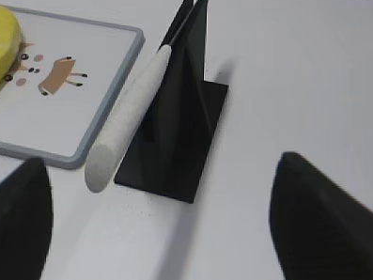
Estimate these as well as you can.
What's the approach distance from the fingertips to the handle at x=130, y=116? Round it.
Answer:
17 centimetres ahead.
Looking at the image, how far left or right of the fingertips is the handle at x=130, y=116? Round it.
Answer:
I'd say 2 centimetres left.
